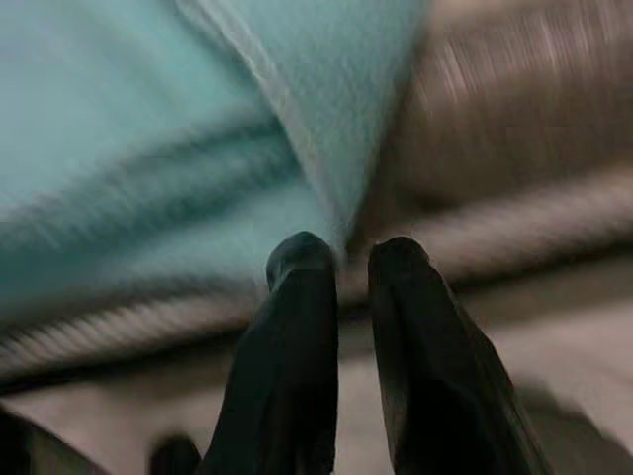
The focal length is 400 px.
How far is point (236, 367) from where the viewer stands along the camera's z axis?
62 mm

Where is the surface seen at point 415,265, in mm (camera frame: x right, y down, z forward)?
(19, 6, 78)

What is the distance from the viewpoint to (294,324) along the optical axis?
2.63 inches

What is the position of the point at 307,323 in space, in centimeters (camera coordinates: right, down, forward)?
(-0.2, 1.5, 6.7)

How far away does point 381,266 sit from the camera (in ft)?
0.264

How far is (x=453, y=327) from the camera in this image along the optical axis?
0.065 m

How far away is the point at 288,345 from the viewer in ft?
0.207

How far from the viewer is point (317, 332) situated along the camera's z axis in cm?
6.7

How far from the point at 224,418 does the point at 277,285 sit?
0.088ft

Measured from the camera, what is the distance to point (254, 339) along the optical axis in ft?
0.213

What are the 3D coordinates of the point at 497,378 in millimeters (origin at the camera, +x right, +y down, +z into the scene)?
(27, 22, 61)

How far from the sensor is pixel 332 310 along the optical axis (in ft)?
0.247

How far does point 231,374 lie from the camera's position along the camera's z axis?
0.204 ft
